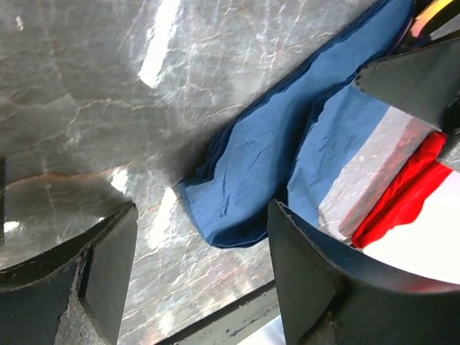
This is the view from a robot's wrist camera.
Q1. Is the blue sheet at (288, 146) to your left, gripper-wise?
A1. Nope

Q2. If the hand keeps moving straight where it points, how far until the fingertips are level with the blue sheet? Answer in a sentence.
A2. The fingertips would draw level with the blue sheet after a forward move of 5.3 cm.

